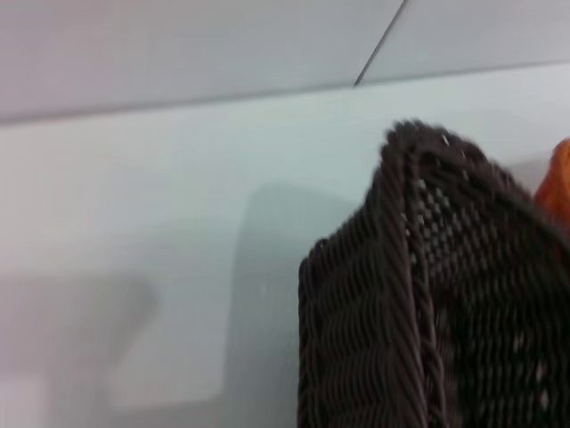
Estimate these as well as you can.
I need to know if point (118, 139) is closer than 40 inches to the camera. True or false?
True
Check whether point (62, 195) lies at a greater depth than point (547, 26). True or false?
False
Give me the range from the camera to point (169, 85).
Roughly 16.1 inches.
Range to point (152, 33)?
Maybe 14.3 inches.
